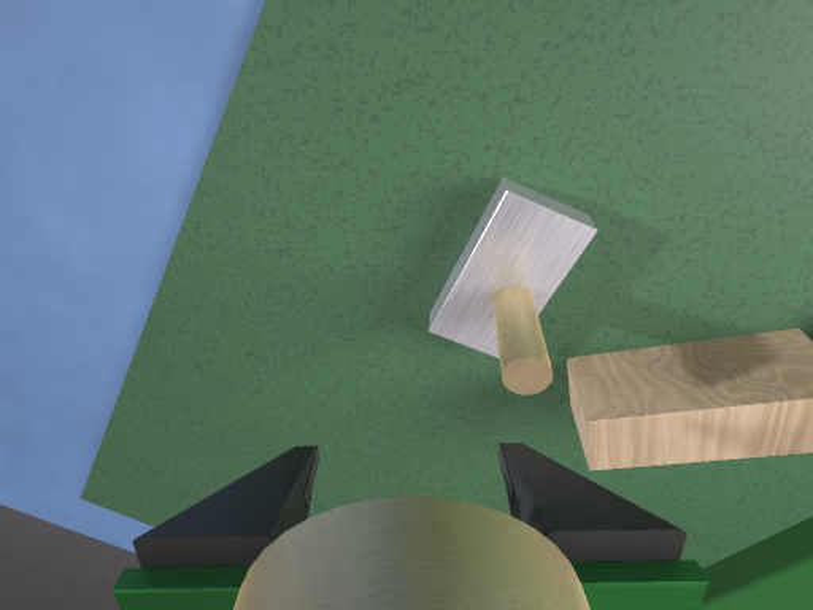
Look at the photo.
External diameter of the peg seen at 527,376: 19 mm
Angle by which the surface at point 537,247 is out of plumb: 90°
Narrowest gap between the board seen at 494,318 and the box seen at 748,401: 37 mm
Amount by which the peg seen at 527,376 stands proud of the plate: 54 mm
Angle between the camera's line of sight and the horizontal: 56°
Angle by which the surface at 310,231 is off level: 0°
